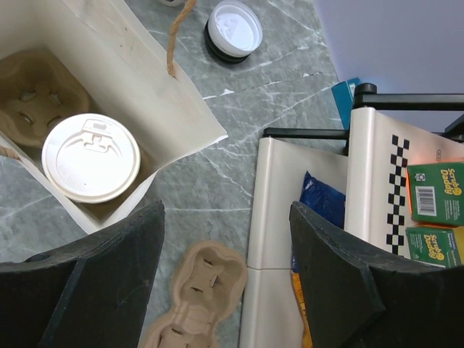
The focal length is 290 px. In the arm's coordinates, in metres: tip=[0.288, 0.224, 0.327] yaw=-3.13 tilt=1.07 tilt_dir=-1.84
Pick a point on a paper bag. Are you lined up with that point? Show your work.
Paper bag: pixel (97, 38)
Where the gripper would land if lowered vertically: (142, 208)
Gap right in the image: about -0.070 m
Gap up in the image: about 0.136 m
Image right, in the arm's axes = (cos(yaw), sin(yaw)) = (cos(-3.13), sin(-3.13)) = (-1.000, -0.012)
Image up, in the arm's axes = (-sin(yaw), cos(yaw)) = (0.012, -1.000)
Move = gap right * image right + gap up * image up = -0.070 * (-1.000, -0.012) + 0.136 * (0.012, -1.000) = (0.072, -0.135) m
New position = tip + move = (0.288, 0.224) + (0.072, -0.135) = (0.360, 0.089) m
Length of the move = sqrt(0.072^2 + (-0.135)^2) = 0.153 m
Lined up (within 0.02 m)? 0.153 >= 0.02, so no
